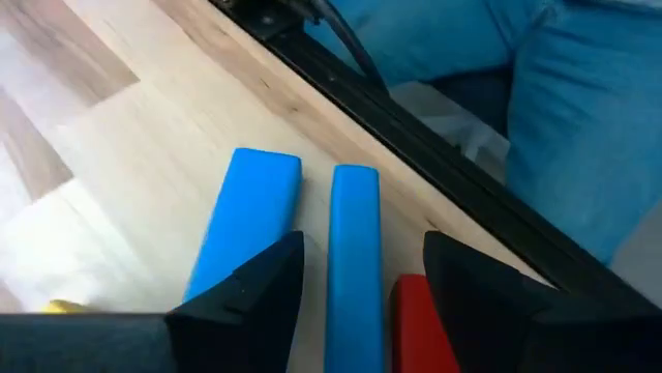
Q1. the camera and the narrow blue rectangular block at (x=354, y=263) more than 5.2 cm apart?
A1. yes

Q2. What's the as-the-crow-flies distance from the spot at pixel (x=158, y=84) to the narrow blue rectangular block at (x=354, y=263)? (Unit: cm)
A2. 11.1 cm

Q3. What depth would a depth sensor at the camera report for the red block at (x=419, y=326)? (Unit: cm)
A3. 9.3 cm

